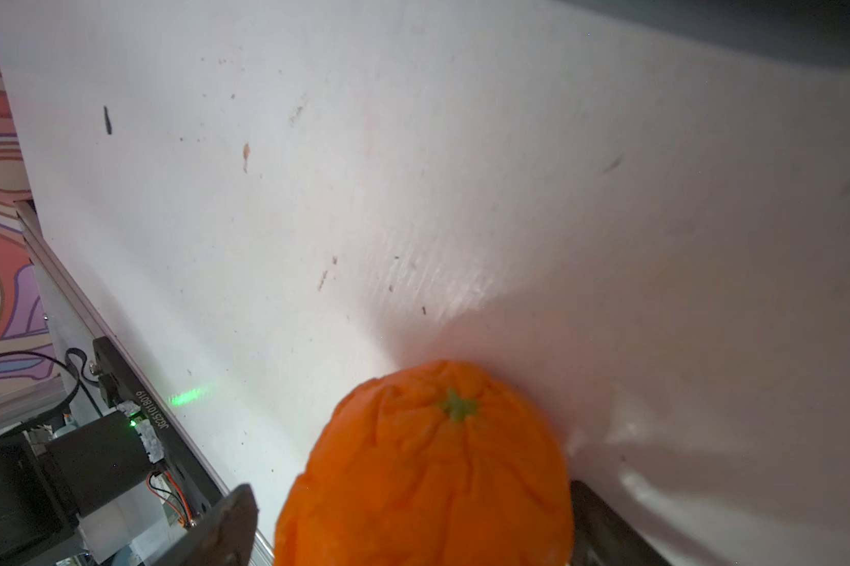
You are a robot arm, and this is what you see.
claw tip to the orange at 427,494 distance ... 1.4 inches.
